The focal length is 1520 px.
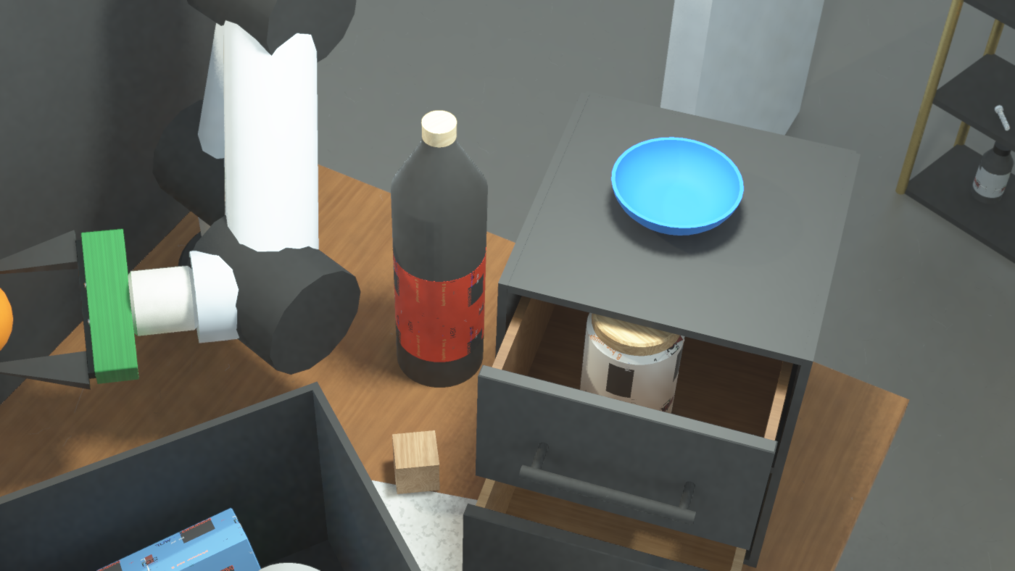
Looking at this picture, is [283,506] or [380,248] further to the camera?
[380,248]

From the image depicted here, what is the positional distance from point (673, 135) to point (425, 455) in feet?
1.217

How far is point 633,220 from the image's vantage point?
1.266 meters

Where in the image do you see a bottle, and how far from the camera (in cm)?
(439, 258), 137.7 cm

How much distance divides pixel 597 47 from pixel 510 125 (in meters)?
0.287

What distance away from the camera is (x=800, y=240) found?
1256 millimetres

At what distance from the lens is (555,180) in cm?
129.7

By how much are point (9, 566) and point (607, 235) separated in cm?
54.6

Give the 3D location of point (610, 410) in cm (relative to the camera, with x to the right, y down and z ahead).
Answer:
(7.8, 9.4, 114.2)

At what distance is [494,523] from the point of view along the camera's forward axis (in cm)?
123.9

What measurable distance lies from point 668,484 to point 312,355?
37.3 centimetres

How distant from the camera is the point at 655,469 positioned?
3.858 feet

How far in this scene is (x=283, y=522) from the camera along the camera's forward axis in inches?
52.42

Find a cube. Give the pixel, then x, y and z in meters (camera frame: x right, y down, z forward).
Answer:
[415,461], at (-0.085, 0.163, 1.401)

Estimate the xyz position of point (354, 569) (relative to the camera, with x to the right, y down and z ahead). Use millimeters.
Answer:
(-133, 246, 1315)

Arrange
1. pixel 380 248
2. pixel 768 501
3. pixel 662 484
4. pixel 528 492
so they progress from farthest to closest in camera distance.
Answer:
pixel 380 248 → pixel 528 492 → pixel 768 501 → pixel 662 484

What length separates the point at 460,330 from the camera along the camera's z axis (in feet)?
4.779

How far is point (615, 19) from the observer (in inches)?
117.65

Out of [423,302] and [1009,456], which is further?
[1009,456]
